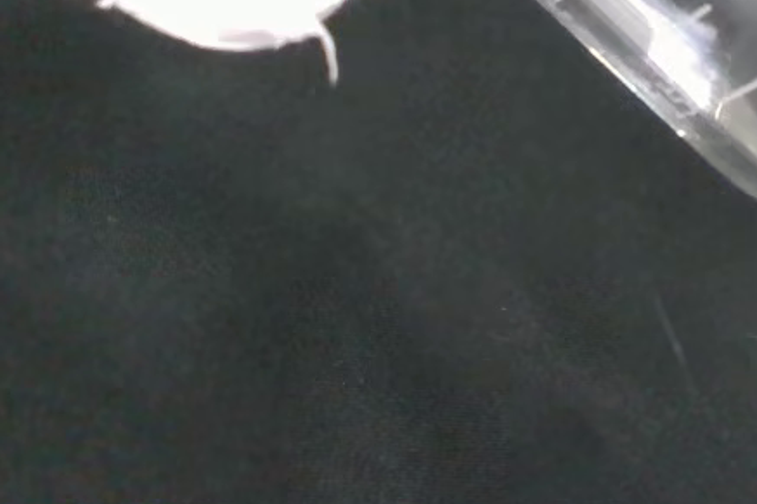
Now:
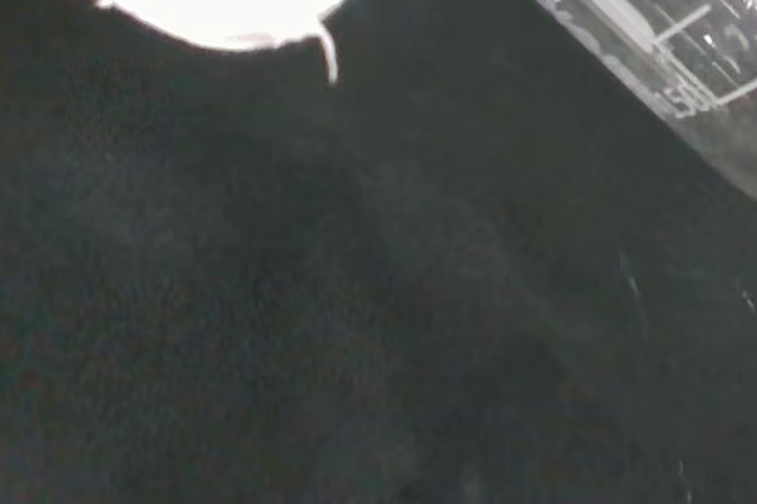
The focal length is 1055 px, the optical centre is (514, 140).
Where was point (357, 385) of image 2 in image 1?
[377, 463]
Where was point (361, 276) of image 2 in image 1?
[378, 342]
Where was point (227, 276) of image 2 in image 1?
[235, 344]
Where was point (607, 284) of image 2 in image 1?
[648, 349]
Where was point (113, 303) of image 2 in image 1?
[112, 376]
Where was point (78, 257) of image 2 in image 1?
[76, 326]
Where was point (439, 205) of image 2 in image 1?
[461, 265]
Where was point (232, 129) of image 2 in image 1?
[241, 188]
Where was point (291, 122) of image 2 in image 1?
[303, 180]
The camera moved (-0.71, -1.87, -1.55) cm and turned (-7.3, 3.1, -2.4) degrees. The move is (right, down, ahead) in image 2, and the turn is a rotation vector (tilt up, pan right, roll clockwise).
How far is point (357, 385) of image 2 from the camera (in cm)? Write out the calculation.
Match in image 1: (377, 463)
Lens distortion: small
Without the rotation = (377, 463) rotated by (7.3, -3.1, 2.4) degrees = (313, 316)
Disparity in y = 316 - 385 = -69 px
Pixels from centre = 316 - 140 = 176 px
Depth = (focal length * move down - pixels from centre * move ahead) / disparity = (1055 * (-1.87) - 176 * (-1.55)) / (-69) = (-1972.85 - (-272.8)) / (-69) = -1700.05 / (-69) = 24.6 cm
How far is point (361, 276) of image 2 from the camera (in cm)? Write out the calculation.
Match in image 1: (378, 342)
Lens distortion: small
Without the rotation = (378, 342) rotated by (7.3, -3.1, 2.4) degrees = (317, 199)
Disparity in y = 199 - 276 = -77 px
Pixels from centre = 199 - 140 = 59 px
Depth = (focal length * move down - pixels from centre * move ahead) / disparity = (1055 * (-1.87) - 59 * (-1.55)) / (-77) = (-1972.85 - (-91.45)) / (-77) = -1881.4 / (-77) = 24.4 cm
